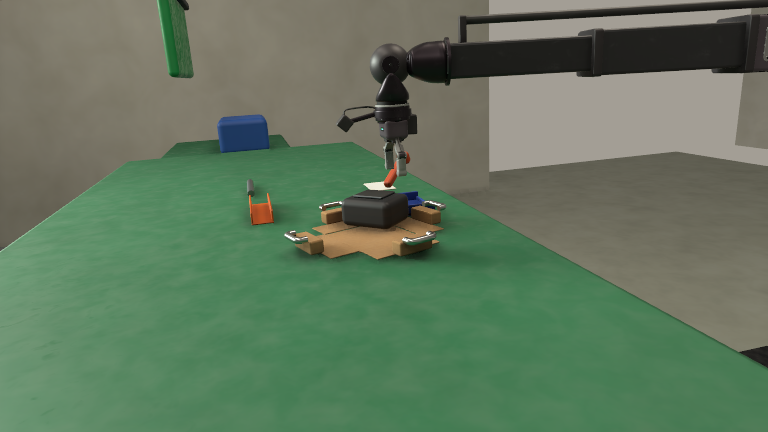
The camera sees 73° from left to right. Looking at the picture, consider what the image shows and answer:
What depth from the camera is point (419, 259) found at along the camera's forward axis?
908 mm

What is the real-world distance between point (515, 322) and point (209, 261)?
22.54 inches

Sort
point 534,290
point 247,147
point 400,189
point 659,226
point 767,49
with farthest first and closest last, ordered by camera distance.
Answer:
point 659,226, point 247,147, point 400,189, point 767,49, point 534,290

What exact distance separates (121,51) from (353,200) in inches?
147.72

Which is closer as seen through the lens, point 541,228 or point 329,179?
point 329,179

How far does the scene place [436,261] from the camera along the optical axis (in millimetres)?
893

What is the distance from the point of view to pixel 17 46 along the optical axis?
3856mm

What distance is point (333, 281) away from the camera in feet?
2.731

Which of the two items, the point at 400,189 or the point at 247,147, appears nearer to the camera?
the point at 400,189

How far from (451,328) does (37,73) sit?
14.461ft

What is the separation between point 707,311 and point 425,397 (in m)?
2.451

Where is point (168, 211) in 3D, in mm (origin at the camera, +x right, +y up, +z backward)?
(-561, 12, -1359)

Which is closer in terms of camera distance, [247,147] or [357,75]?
[247,147]

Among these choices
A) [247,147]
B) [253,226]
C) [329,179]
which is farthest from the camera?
[247,147]

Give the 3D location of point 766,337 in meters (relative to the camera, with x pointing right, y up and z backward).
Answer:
(1.616, -0.513, -2.205)

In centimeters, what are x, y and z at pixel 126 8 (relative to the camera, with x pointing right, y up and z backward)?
(-196.2, 158.1, -397.6)

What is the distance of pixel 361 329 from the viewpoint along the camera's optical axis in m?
0.670

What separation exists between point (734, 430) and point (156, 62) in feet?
14.592

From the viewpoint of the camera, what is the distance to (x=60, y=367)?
620mm

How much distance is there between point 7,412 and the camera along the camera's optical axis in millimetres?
538

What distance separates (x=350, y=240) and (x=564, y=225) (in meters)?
3.185

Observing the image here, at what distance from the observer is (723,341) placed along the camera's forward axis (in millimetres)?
2193

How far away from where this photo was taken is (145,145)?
4242 mm
